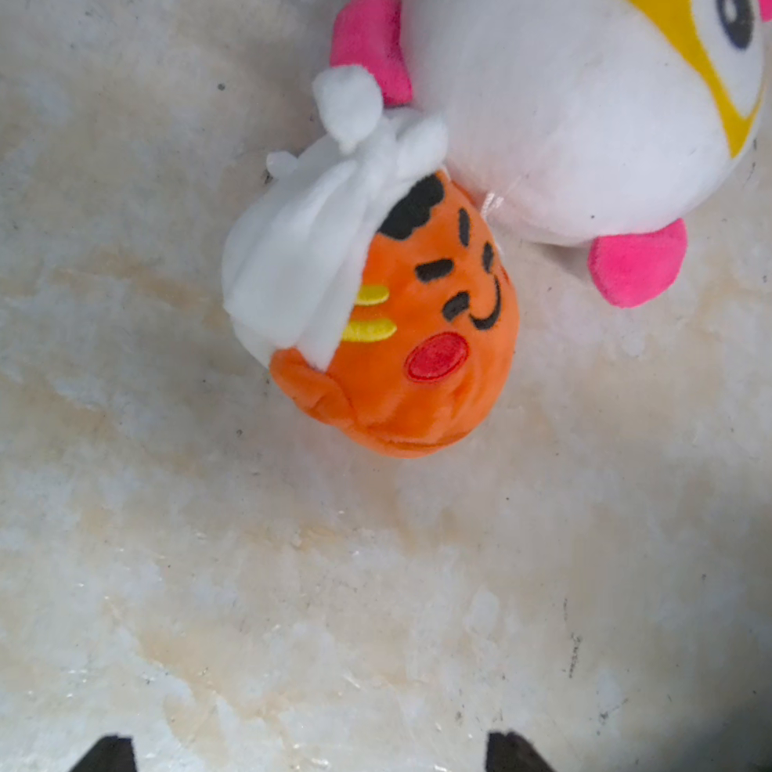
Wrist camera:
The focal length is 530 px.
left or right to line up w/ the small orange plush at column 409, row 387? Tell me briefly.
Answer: Right.
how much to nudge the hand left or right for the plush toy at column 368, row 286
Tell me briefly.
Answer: About 1.3 centimetres to the right, I think.
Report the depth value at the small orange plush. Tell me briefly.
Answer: 14.5 centimetres, roughly.
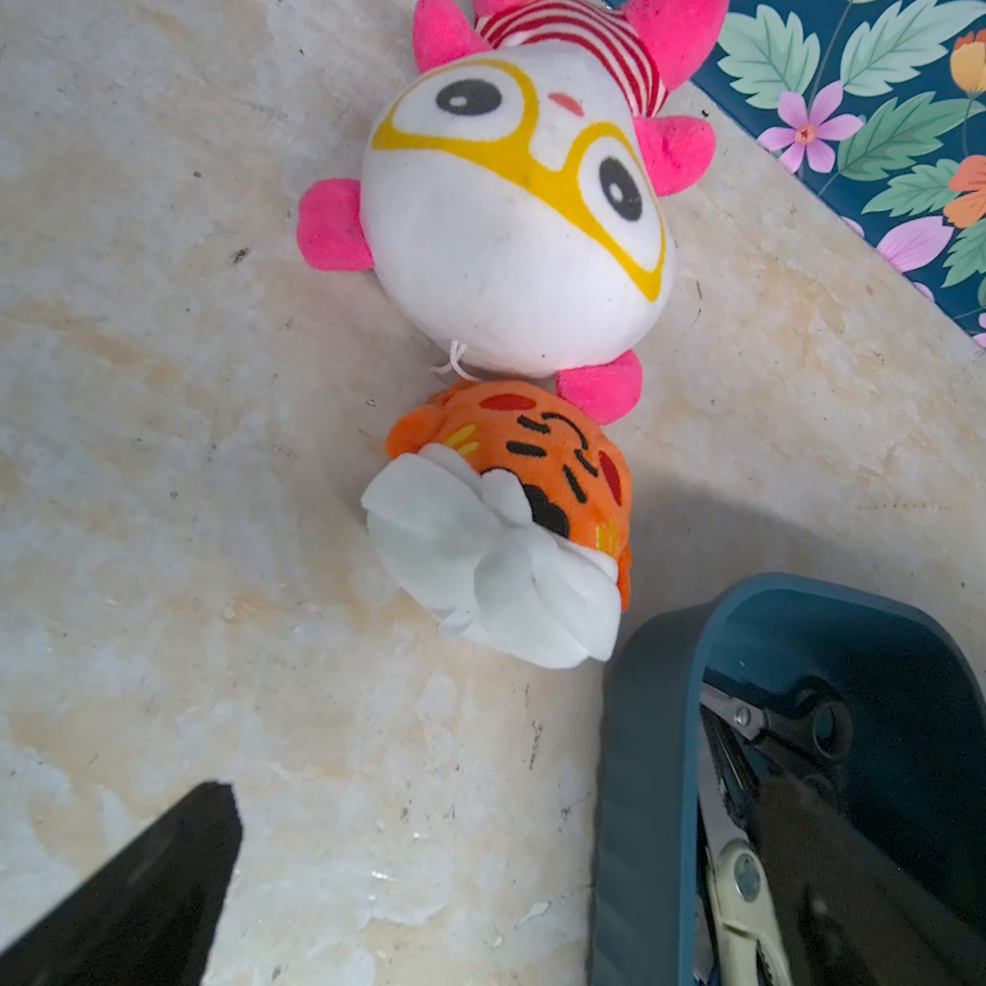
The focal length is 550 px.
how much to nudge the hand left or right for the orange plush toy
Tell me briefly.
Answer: About 0.3 centimetres to the left, I think.
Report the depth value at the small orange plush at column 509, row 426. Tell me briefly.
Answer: 18.5 centimetres, roughly.
